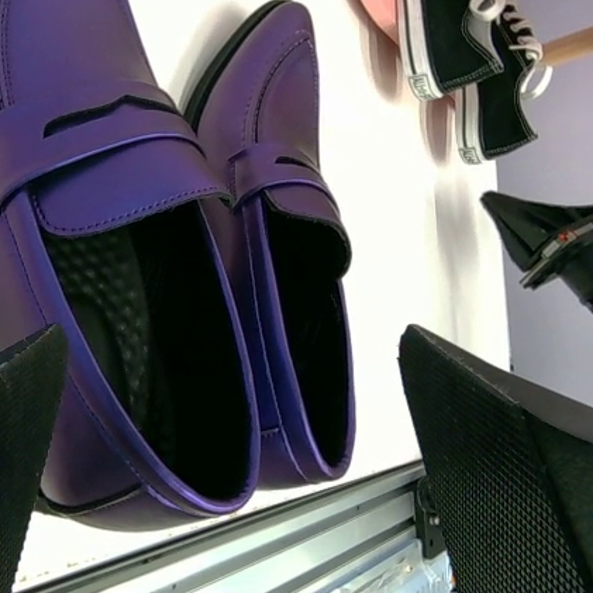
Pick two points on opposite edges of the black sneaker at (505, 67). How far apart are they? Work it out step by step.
True span ≈ 14.1 cm
Endpoints: (485, 159), (518, 15)
Span in the image = √((518 − 485)² + (159 − 15)²) = 148 px
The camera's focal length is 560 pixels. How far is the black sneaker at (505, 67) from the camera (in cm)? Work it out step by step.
Distance = focal length × true span / span in the image = 560 × 14.1 / 148 = 53.4 cm
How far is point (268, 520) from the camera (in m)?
0.361
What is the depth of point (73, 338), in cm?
18.0
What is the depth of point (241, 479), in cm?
20.2
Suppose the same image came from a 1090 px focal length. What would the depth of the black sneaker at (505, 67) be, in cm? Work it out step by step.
Distance = focal length × true span / span in the image = 1090 × 14.1 / 148 = 103.8 cm
